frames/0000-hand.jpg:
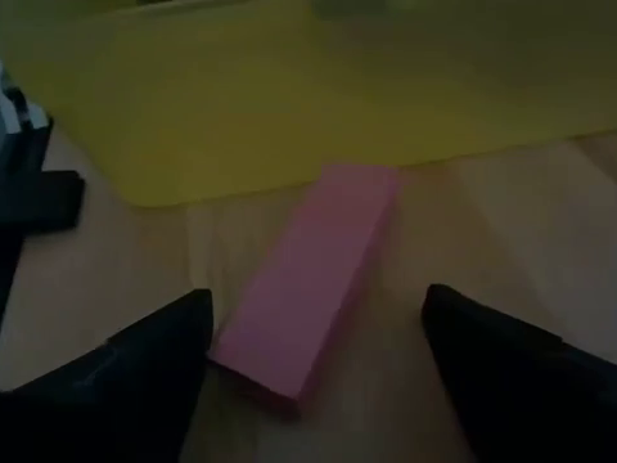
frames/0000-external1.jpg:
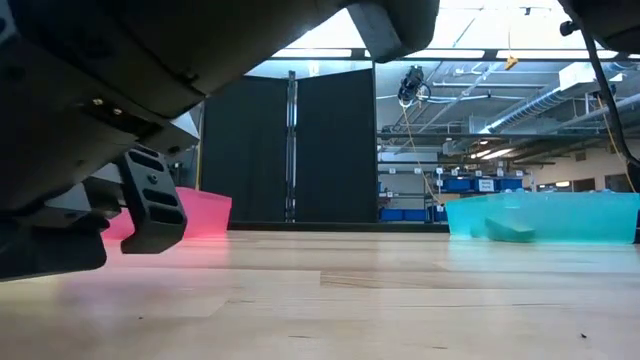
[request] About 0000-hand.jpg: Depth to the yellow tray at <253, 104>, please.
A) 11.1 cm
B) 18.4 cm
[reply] A
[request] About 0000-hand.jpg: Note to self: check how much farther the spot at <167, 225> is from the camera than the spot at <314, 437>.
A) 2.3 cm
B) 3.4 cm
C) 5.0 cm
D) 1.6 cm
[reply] C
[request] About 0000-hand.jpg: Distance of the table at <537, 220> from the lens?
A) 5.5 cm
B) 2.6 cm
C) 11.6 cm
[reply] C
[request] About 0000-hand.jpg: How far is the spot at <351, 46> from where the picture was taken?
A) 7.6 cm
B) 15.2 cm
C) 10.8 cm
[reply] C
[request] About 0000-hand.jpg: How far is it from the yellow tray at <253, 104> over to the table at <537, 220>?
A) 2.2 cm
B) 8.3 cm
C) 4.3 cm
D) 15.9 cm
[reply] B
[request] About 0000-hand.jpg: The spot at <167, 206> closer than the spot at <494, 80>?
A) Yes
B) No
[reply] B
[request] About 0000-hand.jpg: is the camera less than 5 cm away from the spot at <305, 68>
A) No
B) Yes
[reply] A
